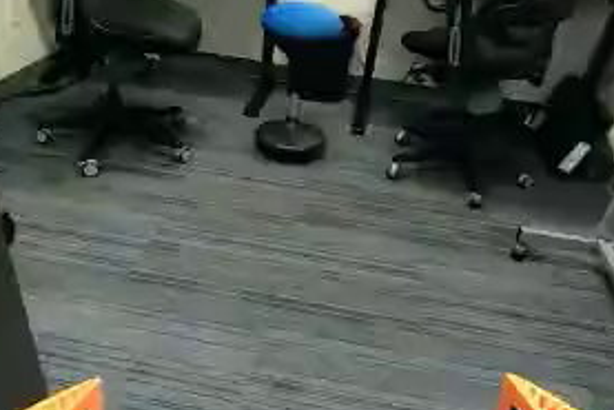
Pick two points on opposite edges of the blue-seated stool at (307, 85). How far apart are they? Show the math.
True span ≈ 62.0 cm
Endpoints: (303, 163), (312, 4)
Span in pixels = √((312 − 303)² + (163 − 4)²) = 159 px
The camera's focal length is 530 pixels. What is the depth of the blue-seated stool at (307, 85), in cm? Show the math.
Depth = focal length × true span / span in pixels = 530 × 62.0 / 159 = 206.7 cm
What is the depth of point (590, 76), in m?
2.633
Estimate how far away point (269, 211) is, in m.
1.968
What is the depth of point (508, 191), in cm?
227.3
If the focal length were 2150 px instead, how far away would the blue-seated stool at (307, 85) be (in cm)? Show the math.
Depth = focal length × true span / span in pixels = 2150 × 62.0 / 159 = 838.4 cm
